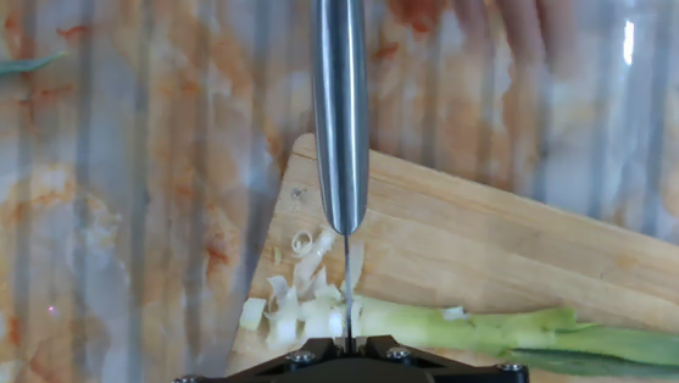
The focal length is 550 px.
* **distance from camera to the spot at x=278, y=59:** 0.391 metres
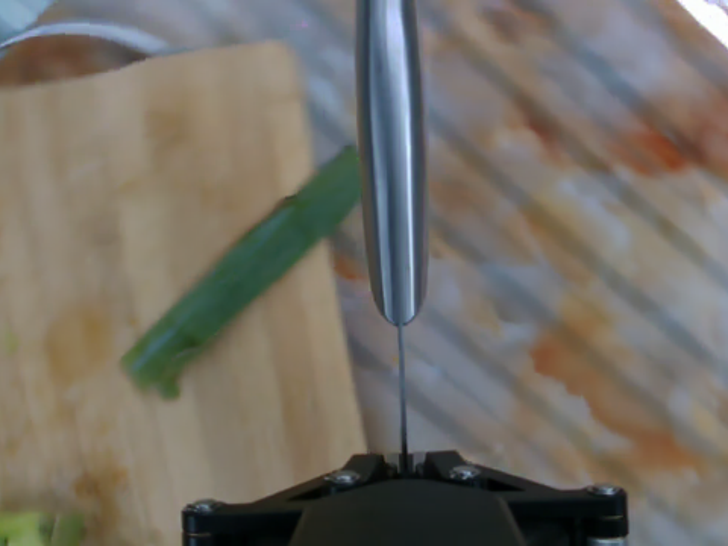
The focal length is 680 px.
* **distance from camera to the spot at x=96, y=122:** 0.350 metres
